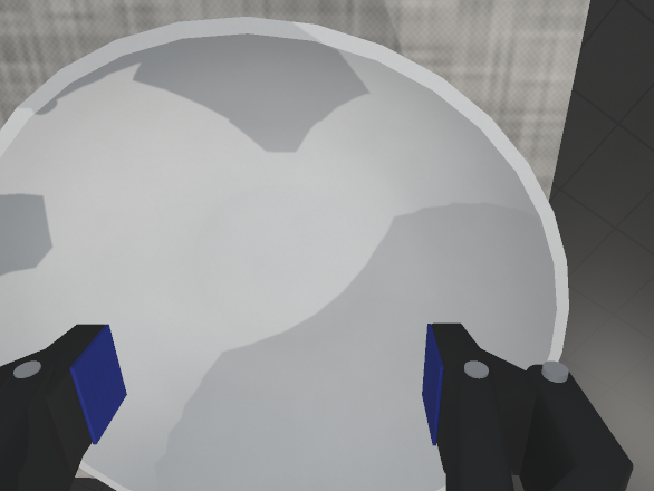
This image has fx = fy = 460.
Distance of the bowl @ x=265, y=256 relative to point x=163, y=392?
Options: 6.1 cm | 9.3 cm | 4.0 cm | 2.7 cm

6.1 cm

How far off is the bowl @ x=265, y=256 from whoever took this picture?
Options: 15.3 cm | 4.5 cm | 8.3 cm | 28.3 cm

15.3 cm

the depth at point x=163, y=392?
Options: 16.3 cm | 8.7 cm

16.3 cm

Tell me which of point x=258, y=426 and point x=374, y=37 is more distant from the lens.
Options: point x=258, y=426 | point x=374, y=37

point x=258, y=426

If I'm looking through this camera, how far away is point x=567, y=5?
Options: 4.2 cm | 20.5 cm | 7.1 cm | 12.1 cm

12.1 cm

